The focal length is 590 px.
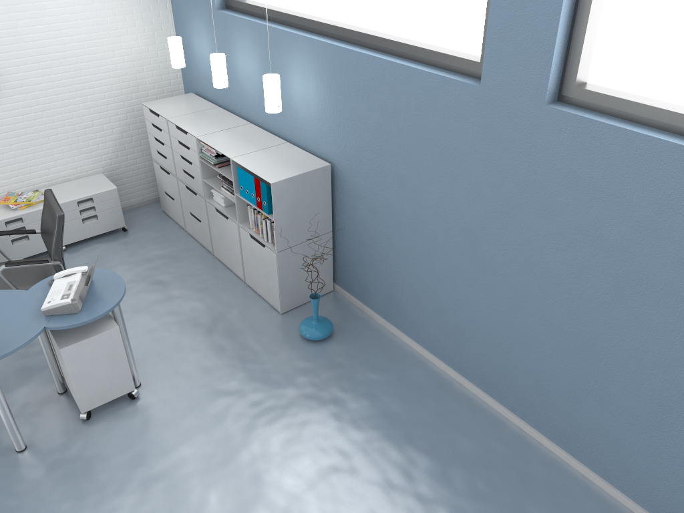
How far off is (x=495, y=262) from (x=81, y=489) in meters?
2.70

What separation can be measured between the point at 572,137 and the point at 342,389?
2200 millimetres

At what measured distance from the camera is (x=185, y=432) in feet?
12.2

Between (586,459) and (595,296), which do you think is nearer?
(595,296)

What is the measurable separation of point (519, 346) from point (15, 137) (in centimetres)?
466

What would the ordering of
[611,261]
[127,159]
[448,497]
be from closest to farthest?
[611,261] < [448,497] < [127,159]

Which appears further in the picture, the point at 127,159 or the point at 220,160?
the point at 127,159

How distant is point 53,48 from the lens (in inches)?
205

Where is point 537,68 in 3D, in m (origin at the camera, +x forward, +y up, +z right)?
(2.79, 0.89, 0.92)

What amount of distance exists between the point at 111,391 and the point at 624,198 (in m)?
3.20

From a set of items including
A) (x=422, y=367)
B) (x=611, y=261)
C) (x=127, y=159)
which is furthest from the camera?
(x=127, y=159)

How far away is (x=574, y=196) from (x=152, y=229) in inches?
168

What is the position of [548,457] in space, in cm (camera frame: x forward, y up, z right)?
(353, -120, 123)

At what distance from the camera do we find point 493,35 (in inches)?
115

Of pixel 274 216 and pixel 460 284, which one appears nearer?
pixel 460 284

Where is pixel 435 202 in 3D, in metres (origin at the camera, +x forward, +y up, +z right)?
(3.67, 0.33, 0.58)

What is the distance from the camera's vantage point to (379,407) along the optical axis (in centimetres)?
387

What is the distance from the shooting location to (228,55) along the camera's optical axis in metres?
5.13

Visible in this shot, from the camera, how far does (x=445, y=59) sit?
10.9ft

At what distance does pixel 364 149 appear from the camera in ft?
13.3

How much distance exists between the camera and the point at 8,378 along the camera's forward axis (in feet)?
13.6

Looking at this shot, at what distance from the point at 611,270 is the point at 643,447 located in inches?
38.4

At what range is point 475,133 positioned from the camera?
3225mm
